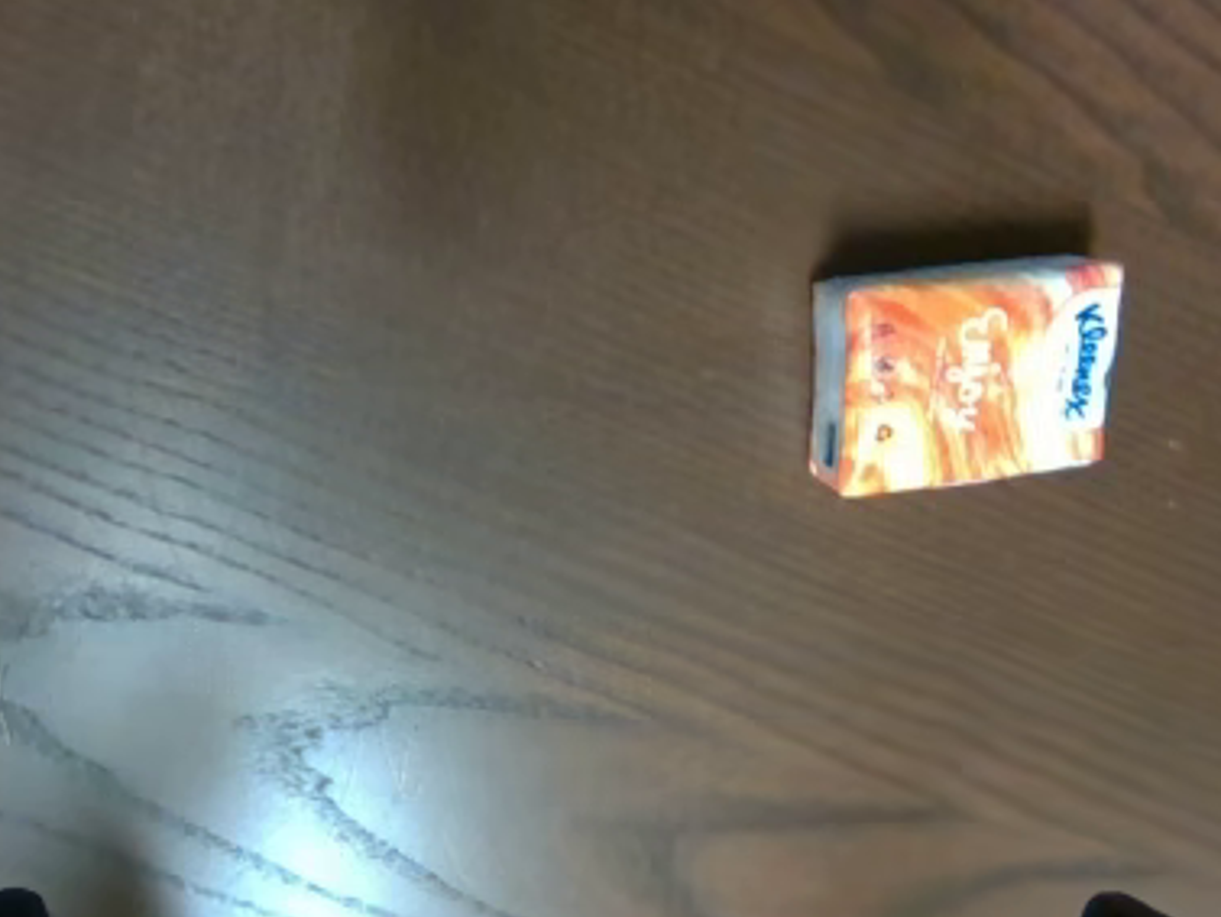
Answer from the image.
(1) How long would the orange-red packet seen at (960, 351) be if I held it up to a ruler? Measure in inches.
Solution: 3.0
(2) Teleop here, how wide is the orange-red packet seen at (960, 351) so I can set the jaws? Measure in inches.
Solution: 2.1
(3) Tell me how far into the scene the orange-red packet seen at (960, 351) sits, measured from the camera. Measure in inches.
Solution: 10.1
